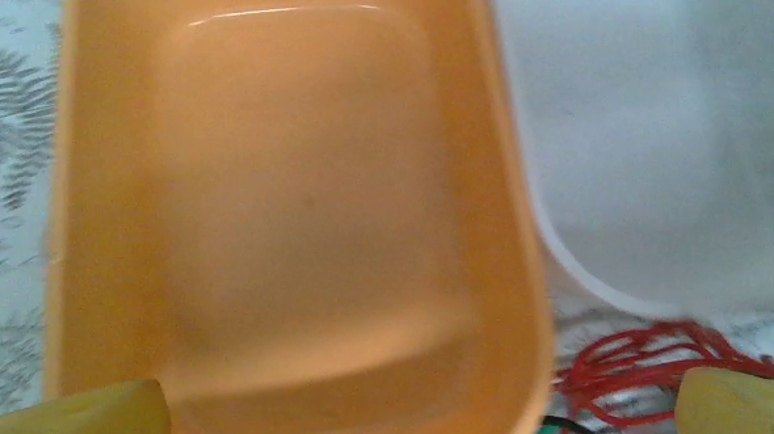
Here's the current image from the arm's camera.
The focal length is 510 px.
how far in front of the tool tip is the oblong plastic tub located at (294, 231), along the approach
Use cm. about 14.2 cm
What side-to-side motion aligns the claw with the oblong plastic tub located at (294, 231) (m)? left: 0.057 m
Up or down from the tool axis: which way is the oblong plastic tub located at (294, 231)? down
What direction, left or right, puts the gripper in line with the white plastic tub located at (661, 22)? right
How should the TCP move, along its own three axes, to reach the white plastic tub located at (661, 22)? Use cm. right: 14.2 cm / up: 4.3 cm / forward: 24.3 cm
